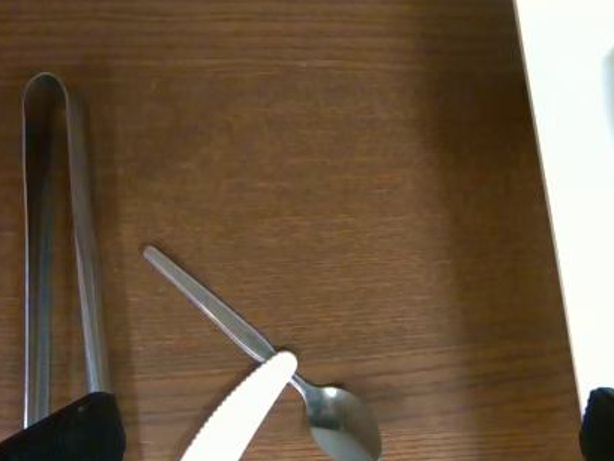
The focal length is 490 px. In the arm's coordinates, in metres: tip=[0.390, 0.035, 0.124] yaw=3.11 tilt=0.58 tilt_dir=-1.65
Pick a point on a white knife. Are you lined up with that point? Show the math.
White knife: pixel (219, 445)
Where the gripper would land: (343, 351)
Offset right in the image ~ -0.055 m
Offset up in the image ~ -0.042 m
Image right, in the arm's axes = (cos(yaw), sin(yaw)) = (cos(3.11), sin(3.11)) = (-1.000, 0.032)
Image up, in the arm's axes = (-sin(yaw), cos(yaw)) = (-0.032, -1.000)
Move = offset right * image right + offset up * image up = -0.055 * (-1.000, 0.032) + (-0.042) * (-0.032, -1.000) = (0.056, 0.040) m
Goal = tip + move = (0.390, 0.035) + (0.056, 0.040) = (0.446, 0.075) m
Distance to move = sqrt(0.056**2 + 0.040**2) = 0.069 m
Lined up (within 0.02 m)? 0.069 >= 0.02, so no
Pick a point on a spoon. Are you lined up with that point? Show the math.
Spoon: pixel (346, 433)
Where the gripper would land: (343, 351)
Offset right in the image ~ 0.001 m
Offset up in the image ~ -0.034 m
Image right, in the arm's axes = (cos(yaw), sin(yaw)) = (cos(3.11), sin(3.11)) = (-1.000, 0.032)
Image up, in the arm's axes = (-sin(yaw), cos(yaw)) = (-0.032, -1.000)
Move = offset right * image right + offset up * image up = 0.001 * (-1.000, 0.032) + (-0.034) * (-0.032, -1.000) = (0.000, 0.034) m
Goal = tip + move = (0.390, 0.035) + (0.000, 0.034) = (0.390, 0.069) m
Distance to move = sqrt(0.000**2 + 0.034**2) = 0.034 m
Lined up (within 0.02 m)? 0.034 >= 0.02, so no
